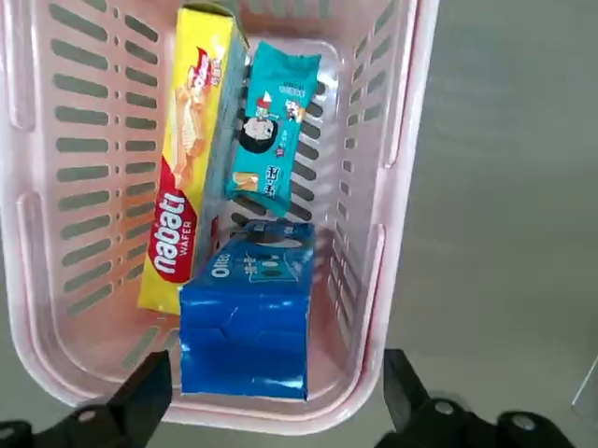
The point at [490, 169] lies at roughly 31.4 cm from the camera.
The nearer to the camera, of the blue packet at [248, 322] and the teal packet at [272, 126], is the blue packet.
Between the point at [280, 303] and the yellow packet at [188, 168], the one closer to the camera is the point at [280, 303].
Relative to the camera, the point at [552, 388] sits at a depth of 35.7 cm.
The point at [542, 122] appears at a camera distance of 30.3 cm.
